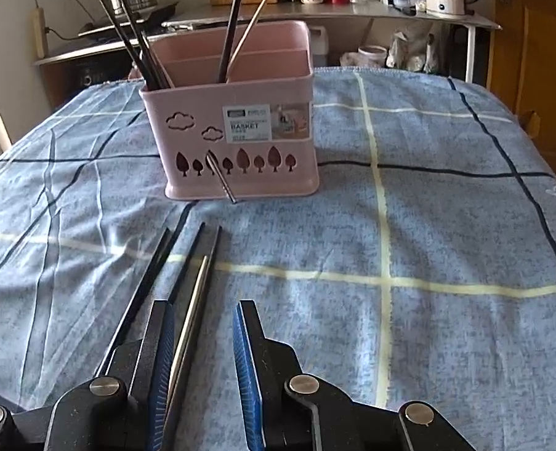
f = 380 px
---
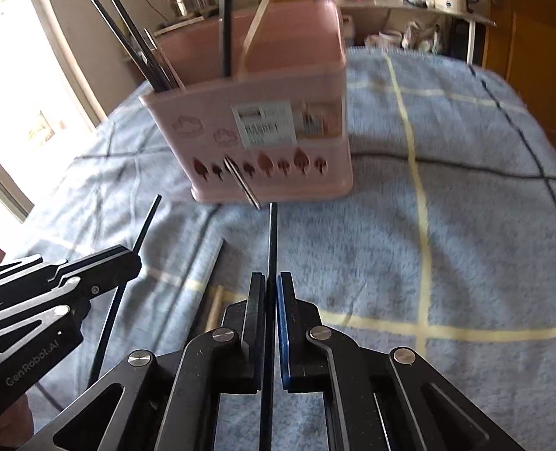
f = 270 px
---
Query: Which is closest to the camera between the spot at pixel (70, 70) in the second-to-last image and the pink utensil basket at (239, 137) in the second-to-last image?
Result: the pink utensil basket at (239, 137) in the second-to-last image
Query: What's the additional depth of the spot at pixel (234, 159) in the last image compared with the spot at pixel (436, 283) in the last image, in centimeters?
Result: approximately 5.0 cm
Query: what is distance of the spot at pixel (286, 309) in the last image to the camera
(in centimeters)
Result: approximately 9.1 cm
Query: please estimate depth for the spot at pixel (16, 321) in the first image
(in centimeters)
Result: approximately 23.4 cm
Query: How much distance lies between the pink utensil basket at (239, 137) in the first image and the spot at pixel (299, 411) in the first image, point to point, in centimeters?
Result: approximately 26.8 cm
